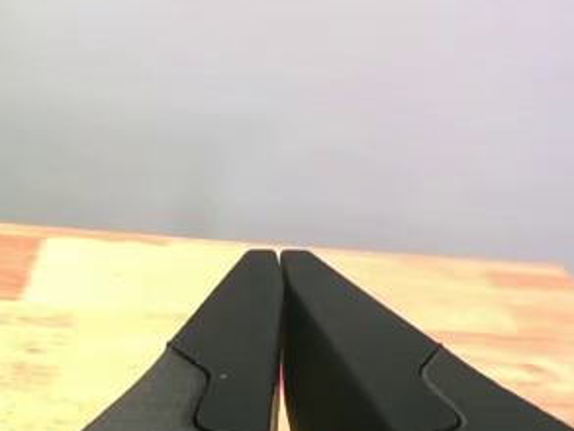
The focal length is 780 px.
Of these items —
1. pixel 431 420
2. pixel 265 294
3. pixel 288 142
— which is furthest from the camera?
pixel 288 142

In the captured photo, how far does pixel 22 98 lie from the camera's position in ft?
3.242

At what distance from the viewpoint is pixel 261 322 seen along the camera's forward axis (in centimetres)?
8.2

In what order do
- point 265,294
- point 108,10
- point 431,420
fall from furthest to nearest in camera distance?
point 108,10, point 265,294, point 431,420

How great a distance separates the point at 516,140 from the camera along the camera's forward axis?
3.511 ft

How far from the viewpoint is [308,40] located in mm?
990

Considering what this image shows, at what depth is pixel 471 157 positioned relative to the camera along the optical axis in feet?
3.535

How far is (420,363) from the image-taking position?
0.242ft

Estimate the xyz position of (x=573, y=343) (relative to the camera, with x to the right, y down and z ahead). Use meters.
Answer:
(0.167, 0.075, 0.480)

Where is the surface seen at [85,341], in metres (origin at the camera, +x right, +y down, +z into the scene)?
(-0.108, 0.067, 0.413)

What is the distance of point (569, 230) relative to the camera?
1.136 m

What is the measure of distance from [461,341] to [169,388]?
0.417m

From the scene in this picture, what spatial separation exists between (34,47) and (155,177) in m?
0.237

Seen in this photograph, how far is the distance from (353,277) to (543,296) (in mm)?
124

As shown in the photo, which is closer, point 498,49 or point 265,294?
point 265,294

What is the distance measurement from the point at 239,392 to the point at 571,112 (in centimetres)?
107.4

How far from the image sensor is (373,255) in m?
0.542

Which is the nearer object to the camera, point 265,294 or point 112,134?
point 265,294

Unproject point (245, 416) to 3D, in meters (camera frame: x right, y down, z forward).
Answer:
(-0.003, 0.016, 0.063)

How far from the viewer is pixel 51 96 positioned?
0.991 m

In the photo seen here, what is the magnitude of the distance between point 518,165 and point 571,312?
0.607m

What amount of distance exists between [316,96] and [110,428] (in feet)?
3.216

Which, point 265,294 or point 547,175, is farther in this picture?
point 547,175
